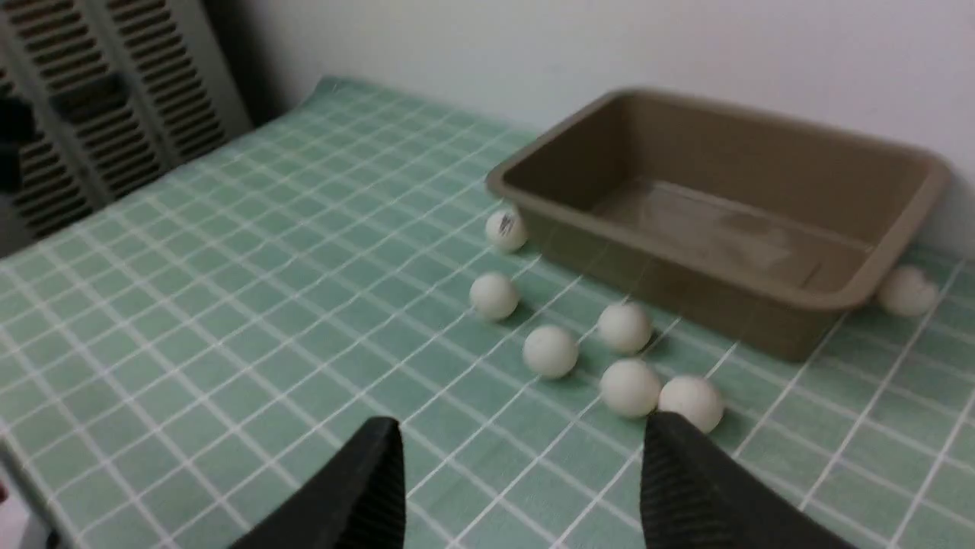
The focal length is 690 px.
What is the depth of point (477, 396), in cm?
50.8
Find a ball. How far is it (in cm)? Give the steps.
Position in the image: (550, 351)
Edge pixels: (525, 339), (574, 364)
Size in the image = sqrt((574 - 525)**2 + (364 - 339)**2) = 55 px
True size ~ 3.9 cm
Distance from the camera = focal length * true size / size in the image = 690 * 3.9 / 55 = 48.9 cm
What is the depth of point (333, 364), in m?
0.554
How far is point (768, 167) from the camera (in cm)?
61.5
